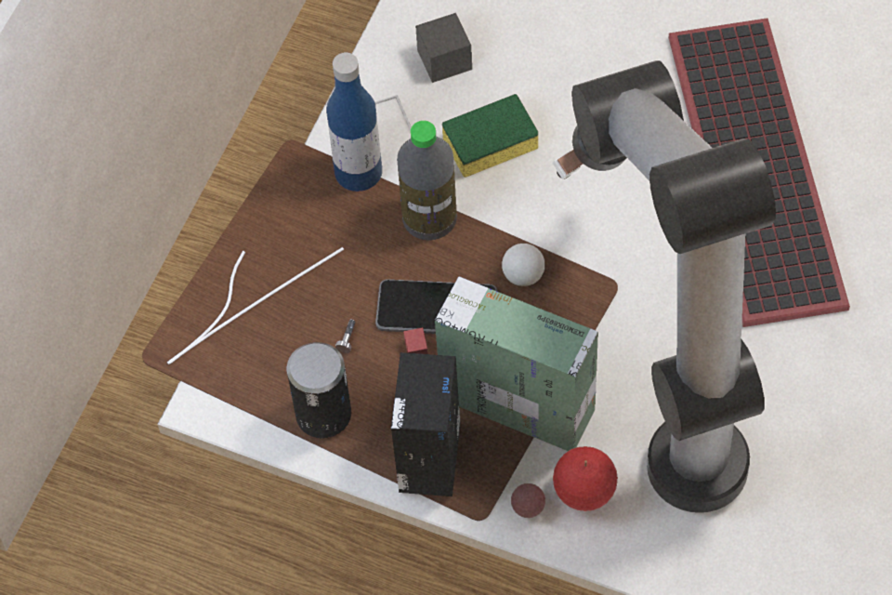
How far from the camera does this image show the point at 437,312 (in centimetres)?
289.0

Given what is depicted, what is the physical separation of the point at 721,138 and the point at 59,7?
2.769 ft

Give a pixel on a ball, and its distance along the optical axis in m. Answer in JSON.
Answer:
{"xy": [528, 500], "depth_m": 2.732}

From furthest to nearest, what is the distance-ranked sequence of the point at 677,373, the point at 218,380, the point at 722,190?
the point at 218,380
the point at 677,373
the point at 722,190

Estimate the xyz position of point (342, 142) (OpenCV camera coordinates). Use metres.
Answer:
(-0.125, -0.187, 2.900)

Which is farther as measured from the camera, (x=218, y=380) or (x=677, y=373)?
(x=218, y=380)

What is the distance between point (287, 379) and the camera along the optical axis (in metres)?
2.861

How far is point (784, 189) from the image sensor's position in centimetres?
295.3

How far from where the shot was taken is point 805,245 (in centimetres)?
291.2

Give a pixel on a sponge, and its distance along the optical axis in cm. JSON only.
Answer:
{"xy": [491, 135], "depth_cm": 298.5}

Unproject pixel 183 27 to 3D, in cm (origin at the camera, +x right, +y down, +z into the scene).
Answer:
(-37.6, -38.6, 344.2)

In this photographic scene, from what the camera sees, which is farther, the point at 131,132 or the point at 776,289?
the point at 131,132

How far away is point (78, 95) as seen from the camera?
3.162m

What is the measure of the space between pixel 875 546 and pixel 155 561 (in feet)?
3.766

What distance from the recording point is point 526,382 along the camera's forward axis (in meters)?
2.701

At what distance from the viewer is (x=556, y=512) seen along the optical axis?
9.072ft

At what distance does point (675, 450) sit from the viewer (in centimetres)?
270.8

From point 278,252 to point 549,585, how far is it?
0.731 metres

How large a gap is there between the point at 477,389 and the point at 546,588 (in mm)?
699
